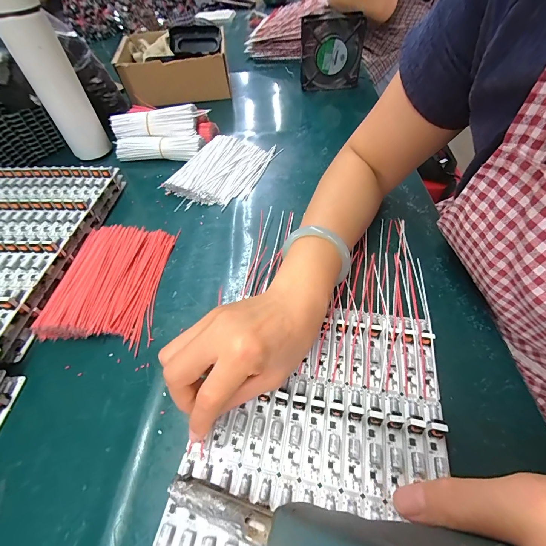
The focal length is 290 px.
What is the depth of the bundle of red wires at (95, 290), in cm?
32.6
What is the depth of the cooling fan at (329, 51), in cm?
57.9
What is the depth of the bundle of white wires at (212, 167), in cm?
45.3
